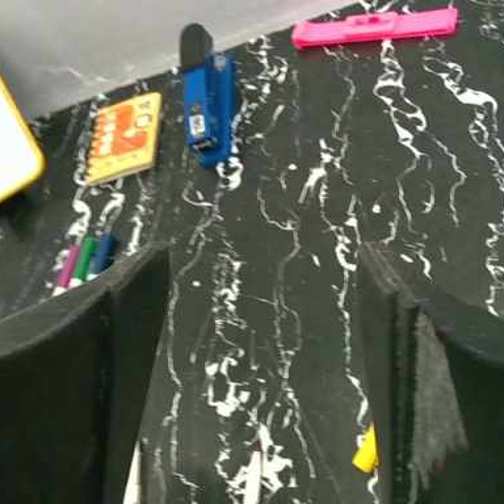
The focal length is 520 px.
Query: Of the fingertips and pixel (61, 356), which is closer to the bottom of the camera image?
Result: pixel (61, 356)
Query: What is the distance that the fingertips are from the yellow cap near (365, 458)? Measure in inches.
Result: 8.0 inches
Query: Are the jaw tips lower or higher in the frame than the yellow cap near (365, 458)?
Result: higher
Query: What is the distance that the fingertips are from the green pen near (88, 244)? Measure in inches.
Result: 14.7 inches
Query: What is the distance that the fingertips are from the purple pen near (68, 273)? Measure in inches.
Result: 14.8 inches
